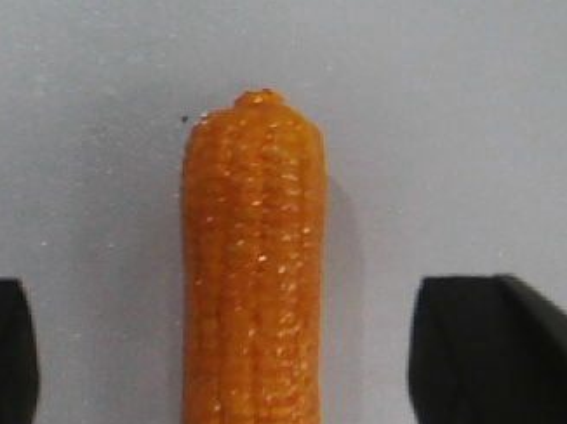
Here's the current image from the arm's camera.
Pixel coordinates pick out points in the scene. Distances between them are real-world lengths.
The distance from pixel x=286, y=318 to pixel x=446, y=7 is 12.9 cm.
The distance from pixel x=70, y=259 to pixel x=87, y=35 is 8.0 cm.
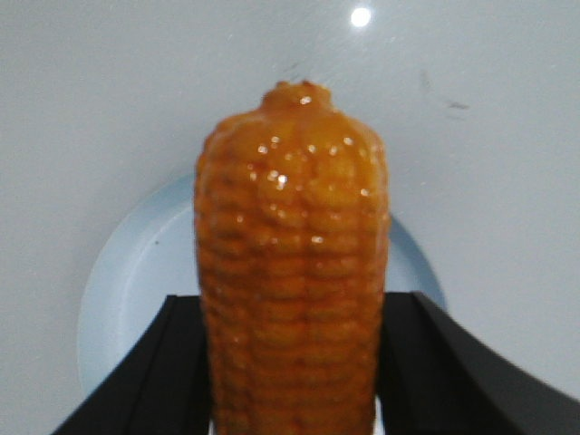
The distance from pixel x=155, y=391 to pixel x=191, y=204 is 17.1 cm.
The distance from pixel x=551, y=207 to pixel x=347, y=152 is 19.4 cm.
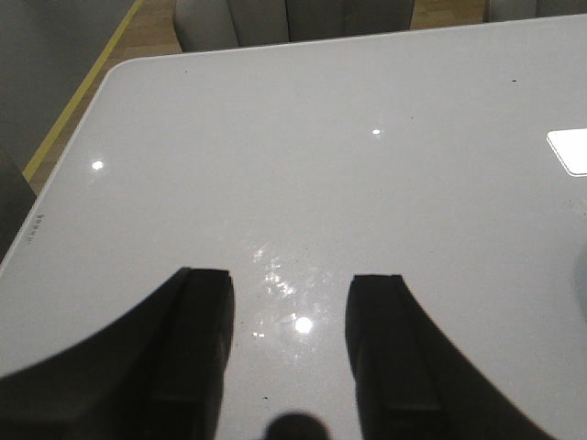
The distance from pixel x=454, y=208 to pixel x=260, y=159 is 23.9 cm.
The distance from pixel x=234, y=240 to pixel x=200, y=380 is 40.0 cm.
